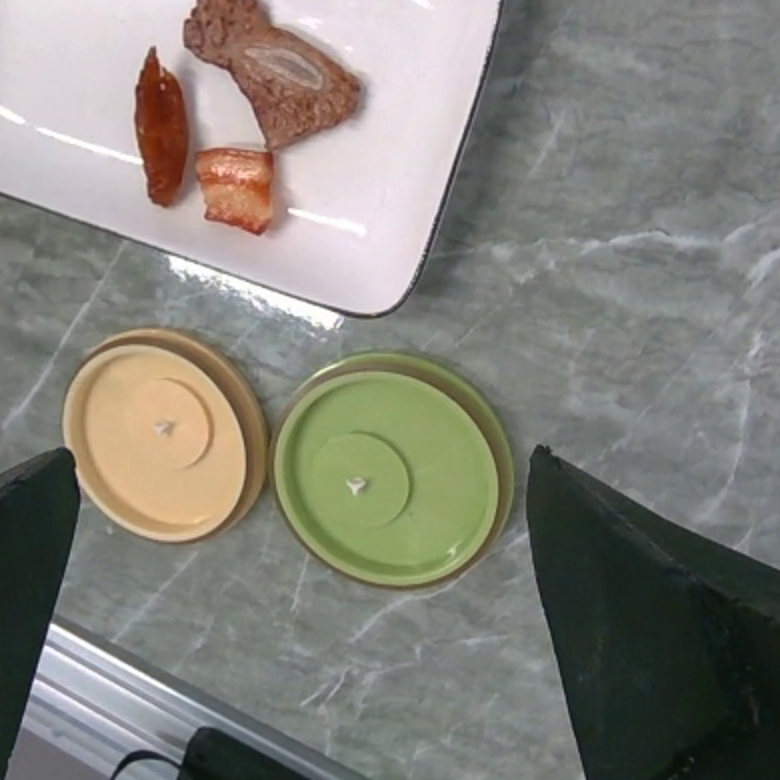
In this image, the depth of the green lid at pixel [387, 487] is roughly thirty-six centimetres.
The real-world width of the green lid at pixel [387, 487] is close to ten centimetres.
